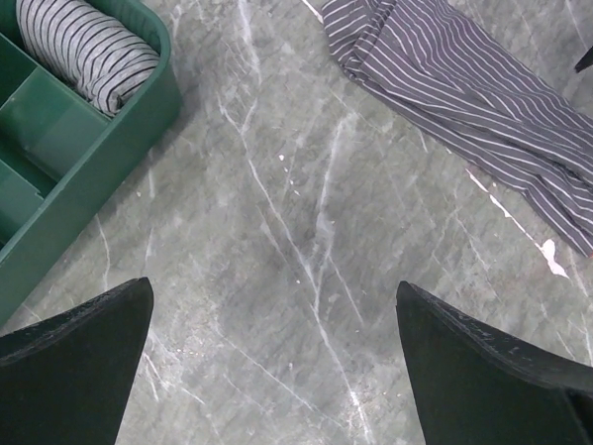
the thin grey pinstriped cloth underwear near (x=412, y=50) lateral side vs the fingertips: Right
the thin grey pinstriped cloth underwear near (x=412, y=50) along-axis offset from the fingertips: 22.2 centimeters
